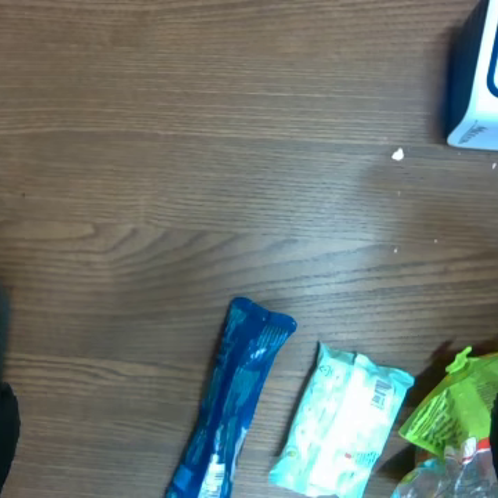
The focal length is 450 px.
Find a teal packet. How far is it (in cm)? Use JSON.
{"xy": [354, 393], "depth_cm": 37.3}
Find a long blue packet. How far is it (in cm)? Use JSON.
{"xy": [260, 329], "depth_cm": 37.7}
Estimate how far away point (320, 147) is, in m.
0.418
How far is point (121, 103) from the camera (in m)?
0.425
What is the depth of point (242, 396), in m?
0.376
